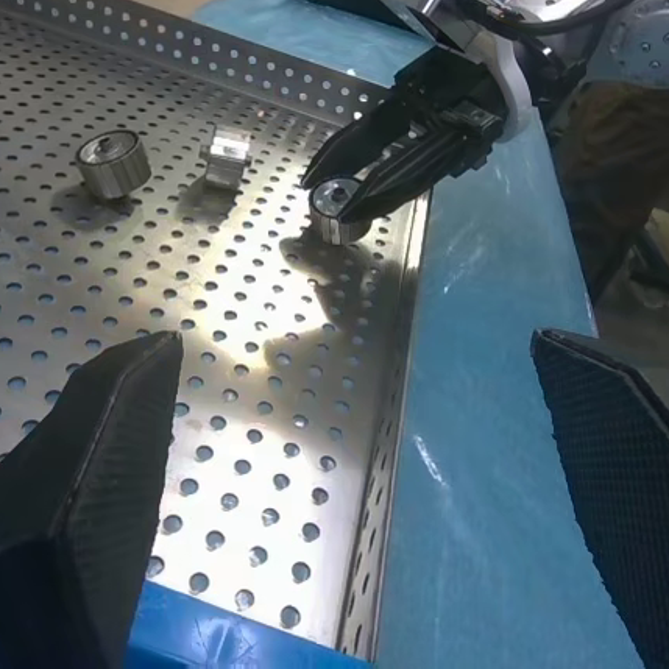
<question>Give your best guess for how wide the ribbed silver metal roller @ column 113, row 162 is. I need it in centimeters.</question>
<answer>3.2cm</answer>
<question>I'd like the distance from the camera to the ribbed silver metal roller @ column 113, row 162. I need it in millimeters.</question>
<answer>298mm</answer>
